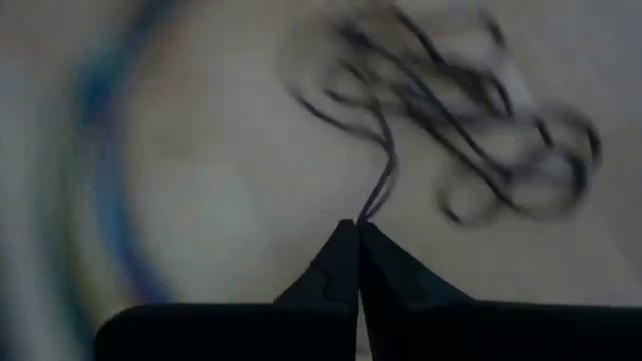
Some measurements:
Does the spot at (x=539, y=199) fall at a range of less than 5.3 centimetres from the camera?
No
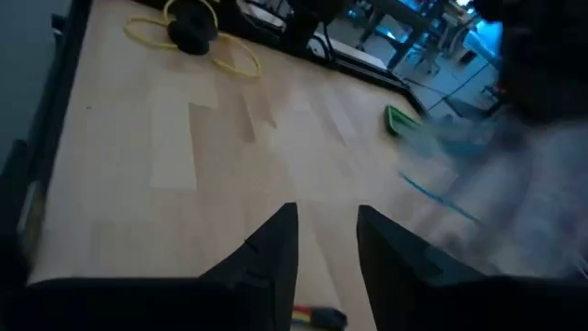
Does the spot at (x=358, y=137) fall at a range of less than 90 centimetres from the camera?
Yes
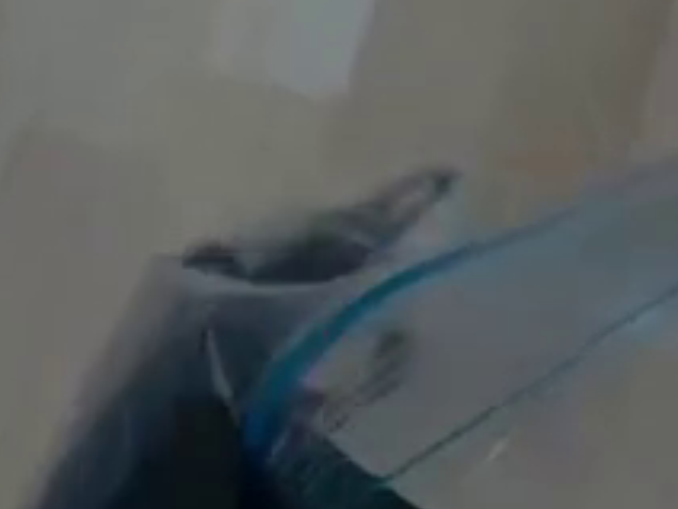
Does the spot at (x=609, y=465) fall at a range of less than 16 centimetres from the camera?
No
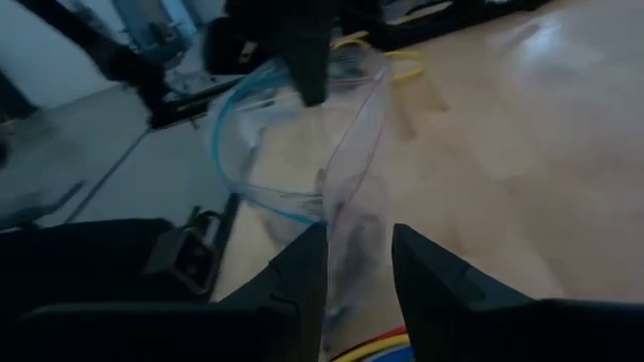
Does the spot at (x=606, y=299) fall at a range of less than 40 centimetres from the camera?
Yes
